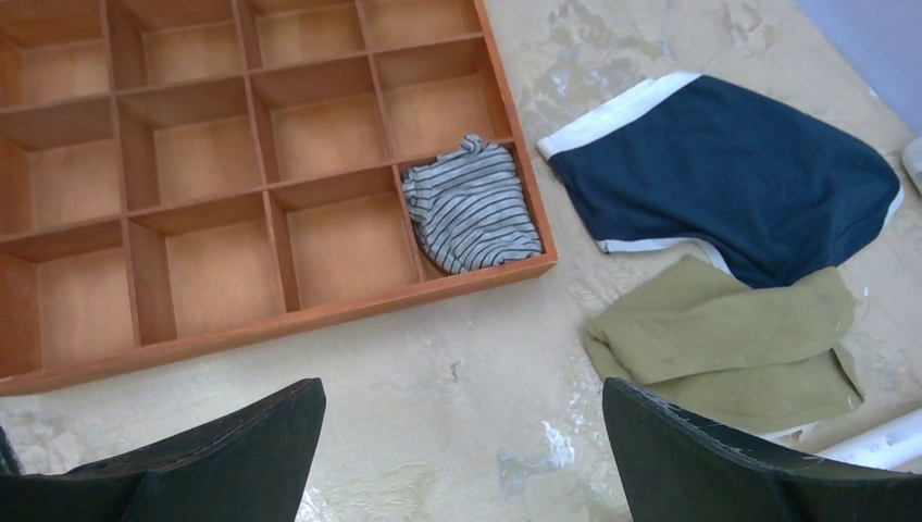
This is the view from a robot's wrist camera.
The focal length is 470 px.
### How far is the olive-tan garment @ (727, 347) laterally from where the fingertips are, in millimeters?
Roughly 180 millimeters to the right.

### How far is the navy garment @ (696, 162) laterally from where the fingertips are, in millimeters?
Roughly 187 millimeters to the right.

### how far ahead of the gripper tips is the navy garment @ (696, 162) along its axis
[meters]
0.249 meters along the approach axis.

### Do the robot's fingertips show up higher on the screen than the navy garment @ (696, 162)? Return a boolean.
False.

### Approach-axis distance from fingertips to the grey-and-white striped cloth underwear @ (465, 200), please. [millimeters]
Still 174 millimeters.

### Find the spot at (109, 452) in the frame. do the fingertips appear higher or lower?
In the frame, the fingertips appear higher than the spot at (109, 452).

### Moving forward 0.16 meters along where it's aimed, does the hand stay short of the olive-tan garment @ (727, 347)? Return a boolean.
false

